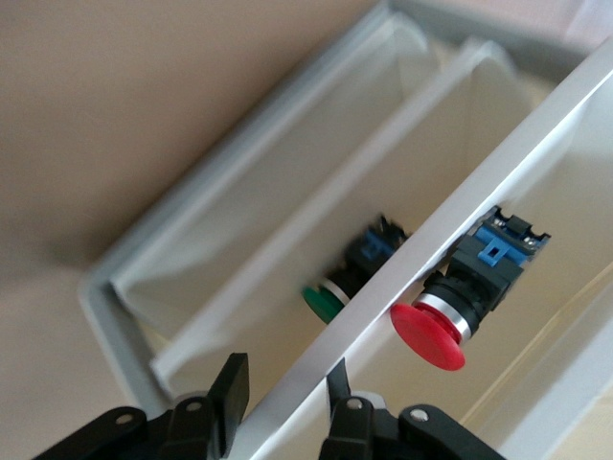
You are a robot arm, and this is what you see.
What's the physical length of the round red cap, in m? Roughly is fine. 0.03 m
